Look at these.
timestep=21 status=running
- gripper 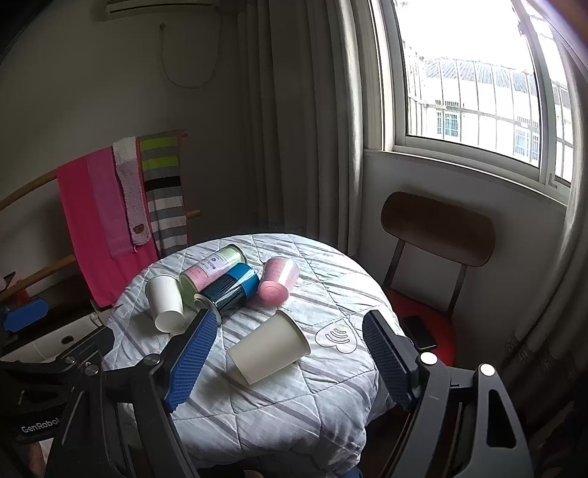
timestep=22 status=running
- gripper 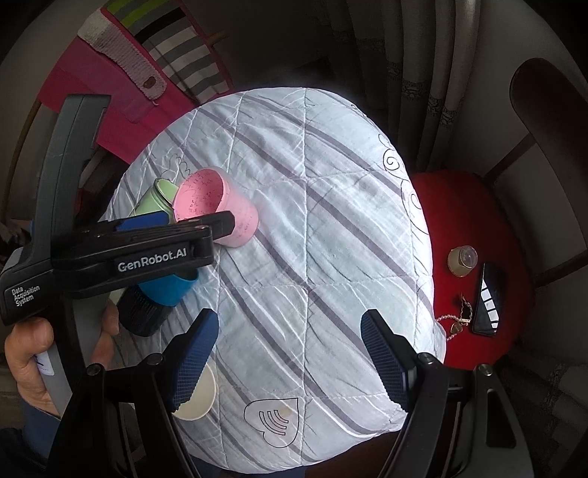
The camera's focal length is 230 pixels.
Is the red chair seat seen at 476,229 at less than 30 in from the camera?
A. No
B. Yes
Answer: B
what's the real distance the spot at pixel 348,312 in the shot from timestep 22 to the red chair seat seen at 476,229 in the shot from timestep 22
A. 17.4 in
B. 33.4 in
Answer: A
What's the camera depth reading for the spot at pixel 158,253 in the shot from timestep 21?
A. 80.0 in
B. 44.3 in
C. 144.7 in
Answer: B
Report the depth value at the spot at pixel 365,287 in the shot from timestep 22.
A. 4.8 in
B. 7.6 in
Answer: B
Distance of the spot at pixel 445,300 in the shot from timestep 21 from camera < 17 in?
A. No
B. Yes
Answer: A
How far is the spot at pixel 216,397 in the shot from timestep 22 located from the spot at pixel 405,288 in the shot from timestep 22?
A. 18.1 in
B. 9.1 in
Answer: B
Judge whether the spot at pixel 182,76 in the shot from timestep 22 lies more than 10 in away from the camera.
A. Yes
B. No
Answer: A
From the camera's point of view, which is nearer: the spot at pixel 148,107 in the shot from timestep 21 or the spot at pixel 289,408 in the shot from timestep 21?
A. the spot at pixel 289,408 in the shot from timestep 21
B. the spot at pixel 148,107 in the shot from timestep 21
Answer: A
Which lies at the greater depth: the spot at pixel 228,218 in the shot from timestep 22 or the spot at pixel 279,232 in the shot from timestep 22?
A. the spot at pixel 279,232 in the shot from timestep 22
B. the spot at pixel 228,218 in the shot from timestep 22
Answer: A
